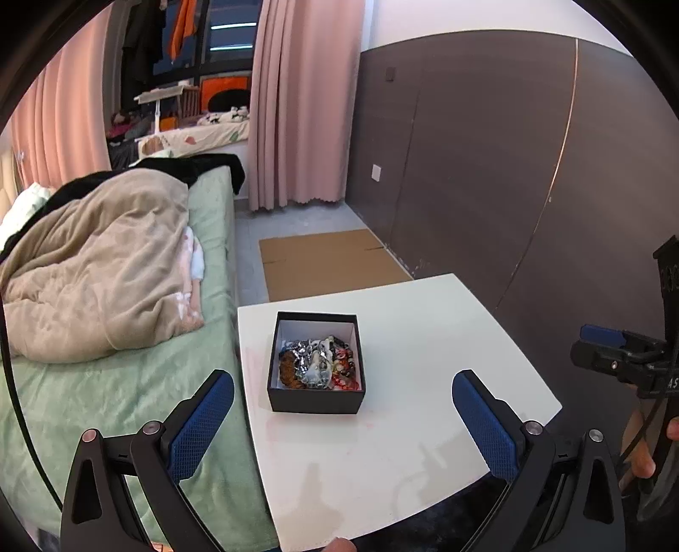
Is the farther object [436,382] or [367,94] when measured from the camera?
[367,94]

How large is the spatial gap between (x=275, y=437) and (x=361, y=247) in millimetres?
1281

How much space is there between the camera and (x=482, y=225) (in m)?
0.801

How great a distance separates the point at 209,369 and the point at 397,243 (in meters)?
1.206

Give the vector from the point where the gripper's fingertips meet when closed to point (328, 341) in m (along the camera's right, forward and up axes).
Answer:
(-0.017, 0.205, -0.025)

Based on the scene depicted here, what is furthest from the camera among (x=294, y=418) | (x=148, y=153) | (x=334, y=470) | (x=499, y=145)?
(x=148, y=153)

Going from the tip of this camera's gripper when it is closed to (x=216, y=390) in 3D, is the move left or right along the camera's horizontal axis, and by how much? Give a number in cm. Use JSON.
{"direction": "left", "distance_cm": 4.9}

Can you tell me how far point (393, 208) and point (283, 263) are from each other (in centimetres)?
65.1

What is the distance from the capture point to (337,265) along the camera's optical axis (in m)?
1.300

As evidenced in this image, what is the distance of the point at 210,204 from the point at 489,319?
858mm

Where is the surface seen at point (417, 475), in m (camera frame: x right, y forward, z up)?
(0.087, 0.237, -0.205)

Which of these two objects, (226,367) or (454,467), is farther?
(226,367)

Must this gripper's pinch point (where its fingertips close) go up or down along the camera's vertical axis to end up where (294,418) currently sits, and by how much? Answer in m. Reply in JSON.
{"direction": "down", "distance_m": 0.112}

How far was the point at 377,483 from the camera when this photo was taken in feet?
0.753

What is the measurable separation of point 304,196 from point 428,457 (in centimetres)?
175.6

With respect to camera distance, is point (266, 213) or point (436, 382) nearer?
point (436, 382)

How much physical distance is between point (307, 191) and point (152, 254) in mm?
1456

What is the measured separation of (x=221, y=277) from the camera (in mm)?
492

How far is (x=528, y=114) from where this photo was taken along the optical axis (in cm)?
48.6

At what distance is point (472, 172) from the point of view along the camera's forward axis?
30.79 inches

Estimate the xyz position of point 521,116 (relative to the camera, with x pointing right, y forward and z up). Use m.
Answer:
(0.549, 0.513, 0.544)

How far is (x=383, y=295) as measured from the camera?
470 mm

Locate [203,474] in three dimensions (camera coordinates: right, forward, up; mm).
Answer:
(-152, 207, -197)

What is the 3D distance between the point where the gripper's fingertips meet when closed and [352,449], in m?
0.193

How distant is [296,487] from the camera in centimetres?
22.0

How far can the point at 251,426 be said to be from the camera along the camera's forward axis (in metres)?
0.267

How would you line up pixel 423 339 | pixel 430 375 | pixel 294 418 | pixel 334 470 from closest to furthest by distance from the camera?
pixel 334 470
pixel 294 418
pixel 430 375
pixel 423 339
